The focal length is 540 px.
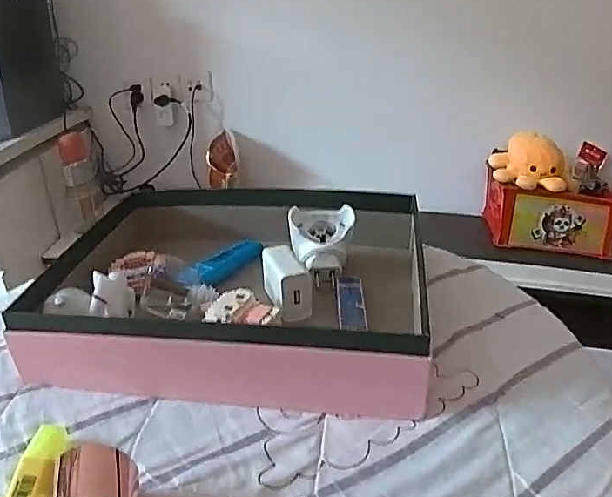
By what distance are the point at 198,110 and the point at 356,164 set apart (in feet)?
1.469

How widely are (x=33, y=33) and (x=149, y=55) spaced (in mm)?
322

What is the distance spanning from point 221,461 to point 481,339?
8.23 inches

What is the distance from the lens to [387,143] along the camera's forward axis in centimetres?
141.1

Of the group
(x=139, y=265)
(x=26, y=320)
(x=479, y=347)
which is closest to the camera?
(x=26, y=320)

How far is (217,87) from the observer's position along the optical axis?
1.399 m

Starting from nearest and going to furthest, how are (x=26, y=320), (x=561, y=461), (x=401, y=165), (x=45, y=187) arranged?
(x=561, y=461), (x=26, y=320), (x=45, y=187), (x=401, y=165)

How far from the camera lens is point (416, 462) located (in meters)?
0.271

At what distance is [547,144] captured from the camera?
3.850 ft

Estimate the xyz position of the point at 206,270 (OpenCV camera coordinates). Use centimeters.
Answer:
(-8.2, 1.7, 44.0)

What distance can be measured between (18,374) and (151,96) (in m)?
1.209

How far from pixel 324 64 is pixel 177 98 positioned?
15.96 inches

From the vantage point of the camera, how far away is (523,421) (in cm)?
29.8

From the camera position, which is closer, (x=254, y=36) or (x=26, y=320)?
(x=26, y=320)

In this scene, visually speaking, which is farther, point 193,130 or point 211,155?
point 193,130

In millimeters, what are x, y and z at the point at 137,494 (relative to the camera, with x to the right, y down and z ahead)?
(-81, 116, 229)

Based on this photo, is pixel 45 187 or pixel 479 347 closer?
pixel 479 347

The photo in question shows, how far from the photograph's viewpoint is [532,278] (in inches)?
44.18

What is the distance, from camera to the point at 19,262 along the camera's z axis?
114.4cm

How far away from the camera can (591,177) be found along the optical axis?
1.284 m

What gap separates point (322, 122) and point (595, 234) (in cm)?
74.8

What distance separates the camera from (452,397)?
32.1 cm

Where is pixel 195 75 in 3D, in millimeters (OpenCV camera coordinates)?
(-283, -480, 1389)
